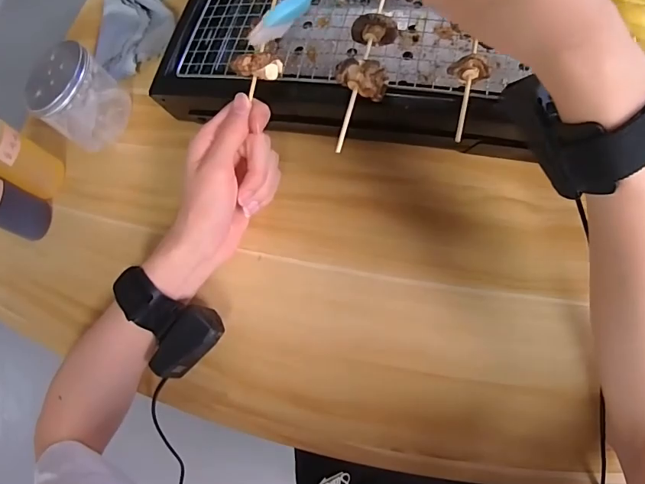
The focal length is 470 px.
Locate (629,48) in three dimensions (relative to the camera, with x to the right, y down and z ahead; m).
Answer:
(0.130, -0.082, 0.158)

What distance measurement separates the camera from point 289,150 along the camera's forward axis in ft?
1.347

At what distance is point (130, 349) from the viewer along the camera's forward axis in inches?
13.92

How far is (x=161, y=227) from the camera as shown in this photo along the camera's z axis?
0.428 metres

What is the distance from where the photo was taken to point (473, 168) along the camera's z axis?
1.188 feet

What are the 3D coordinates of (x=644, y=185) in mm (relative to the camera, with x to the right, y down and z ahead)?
(143, -23, 173)

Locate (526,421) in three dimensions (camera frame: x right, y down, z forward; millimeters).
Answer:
(143, 136, 304)

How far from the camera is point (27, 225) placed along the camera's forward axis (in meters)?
0.484

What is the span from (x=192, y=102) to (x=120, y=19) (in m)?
0.209

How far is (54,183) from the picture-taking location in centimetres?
48.2

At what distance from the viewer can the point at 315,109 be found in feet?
1.224

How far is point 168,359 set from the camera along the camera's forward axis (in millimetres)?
360

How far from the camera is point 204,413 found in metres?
0.373
